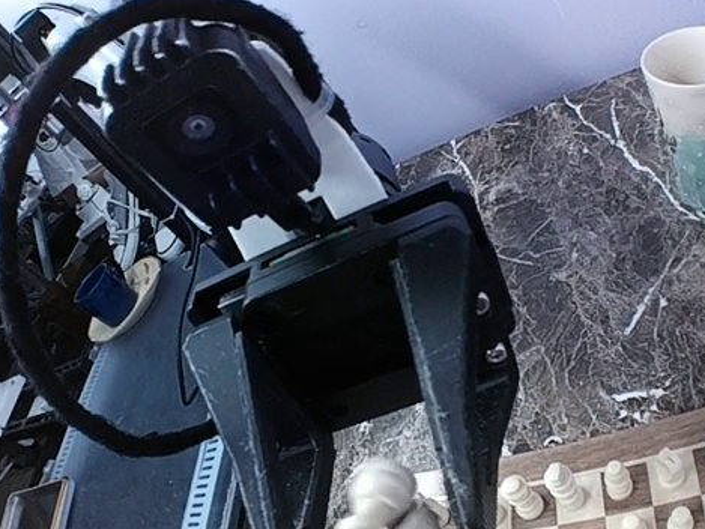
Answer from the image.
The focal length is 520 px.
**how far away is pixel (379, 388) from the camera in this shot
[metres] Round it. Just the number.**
0.17

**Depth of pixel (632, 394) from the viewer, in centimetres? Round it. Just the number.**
33

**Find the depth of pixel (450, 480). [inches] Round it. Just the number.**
4

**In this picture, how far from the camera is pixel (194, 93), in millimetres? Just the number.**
101

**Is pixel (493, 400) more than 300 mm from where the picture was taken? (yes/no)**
No.

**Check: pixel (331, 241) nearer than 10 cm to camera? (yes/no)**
No.

